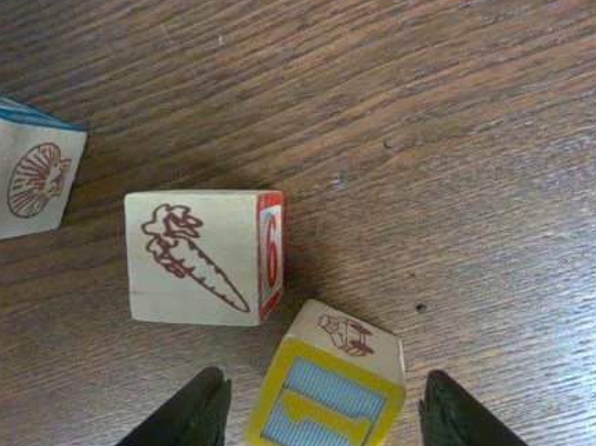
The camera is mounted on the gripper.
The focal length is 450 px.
Q1. What's the lateral misalignment of the yellow-topped block relative to the jaws? Answer in a sentence.
A1. To be in line with the yellow-topped block, the fingertips should slide 0.003 meters right.

Q2. How far away from the viewer does the yellow-topped block sit? Answer in a sentence.
A2. The estimated depth of the yellow-topped block from the camera is 0.100 meters.

